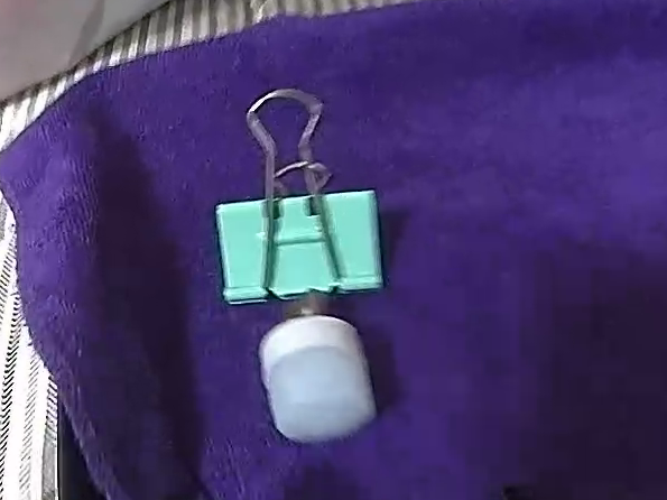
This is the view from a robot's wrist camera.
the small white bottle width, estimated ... 2.4 cm
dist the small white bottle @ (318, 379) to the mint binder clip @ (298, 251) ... 4.4 cm
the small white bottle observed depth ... 15.3 cm
